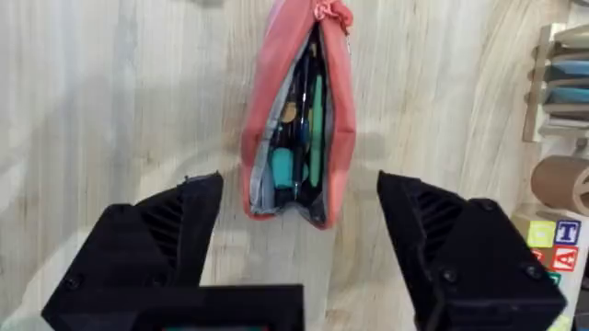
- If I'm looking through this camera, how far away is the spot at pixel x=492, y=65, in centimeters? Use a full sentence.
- The distance between the lens and the spot at pixel x=492, y=65 is 37.1 cm.
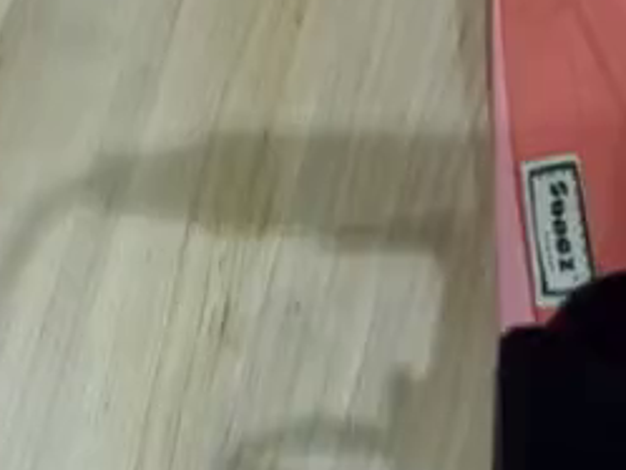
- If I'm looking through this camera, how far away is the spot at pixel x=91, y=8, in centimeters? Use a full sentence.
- The distance between the lens and the spot at pixel x=91, y=8 is 27.5 cm.
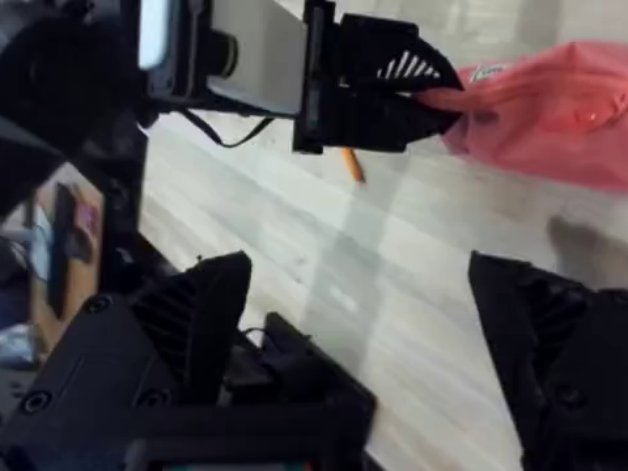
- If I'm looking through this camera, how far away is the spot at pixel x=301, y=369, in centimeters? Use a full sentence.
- The distance between the lens and the spot at pixel x=301, y=369 is 55.9 cm.
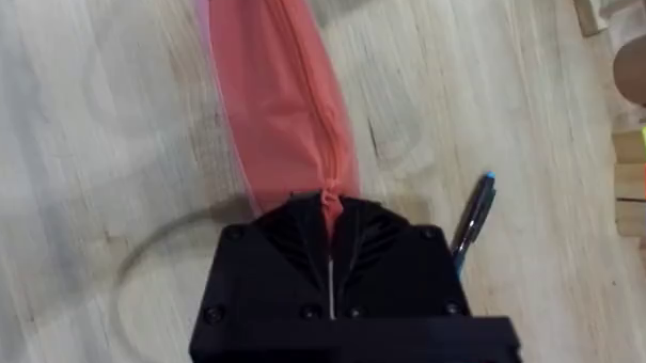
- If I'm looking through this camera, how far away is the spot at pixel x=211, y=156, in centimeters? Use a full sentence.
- The distance between the lens and the spot at pixel x=211, y=156 is 29.6 cm.
